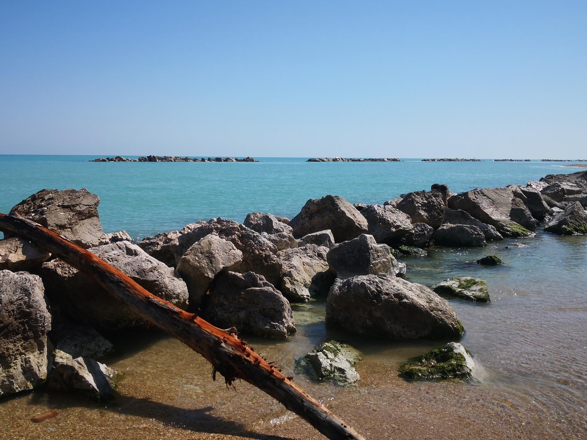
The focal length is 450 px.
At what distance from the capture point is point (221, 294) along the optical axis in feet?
25.1

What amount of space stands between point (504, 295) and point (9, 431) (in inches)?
364

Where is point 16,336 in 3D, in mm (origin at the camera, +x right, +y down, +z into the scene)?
(-3221, 1362, 5102)

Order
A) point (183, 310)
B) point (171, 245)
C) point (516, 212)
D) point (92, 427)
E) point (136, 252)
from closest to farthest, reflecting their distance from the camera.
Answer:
point (92, 427) < point (183, 310) < point (136, 252) < point (171, 245) < point (516, 212)

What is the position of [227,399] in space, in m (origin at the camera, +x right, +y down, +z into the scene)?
(-0.77, 2.08, 5.26)

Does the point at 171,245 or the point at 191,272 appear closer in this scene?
the point at 191,272

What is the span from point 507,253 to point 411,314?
902 centimetres

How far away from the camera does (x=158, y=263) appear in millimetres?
6789

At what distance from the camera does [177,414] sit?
16.0ft

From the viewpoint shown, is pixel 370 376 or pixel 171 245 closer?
pixel 370 376

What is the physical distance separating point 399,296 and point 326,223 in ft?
22.3

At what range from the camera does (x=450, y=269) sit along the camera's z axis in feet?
41.9

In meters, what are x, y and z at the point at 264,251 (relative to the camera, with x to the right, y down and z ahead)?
(-0.57, 0.61, 8.88)

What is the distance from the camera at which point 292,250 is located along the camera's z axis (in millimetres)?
10724

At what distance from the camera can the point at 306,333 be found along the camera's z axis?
7.63 meters

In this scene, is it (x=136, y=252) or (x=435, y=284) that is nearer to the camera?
(x=136, y=252)

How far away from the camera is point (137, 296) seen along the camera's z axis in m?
5.66

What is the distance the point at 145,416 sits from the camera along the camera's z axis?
4.80 metres

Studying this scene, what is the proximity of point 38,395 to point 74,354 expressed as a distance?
95cm

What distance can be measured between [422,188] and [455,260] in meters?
33.0

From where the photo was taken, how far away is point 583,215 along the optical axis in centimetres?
1991

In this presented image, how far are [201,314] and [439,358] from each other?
3815 mm

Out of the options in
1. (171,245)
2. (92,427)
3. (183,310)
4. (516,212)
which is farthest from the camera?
(516,212)
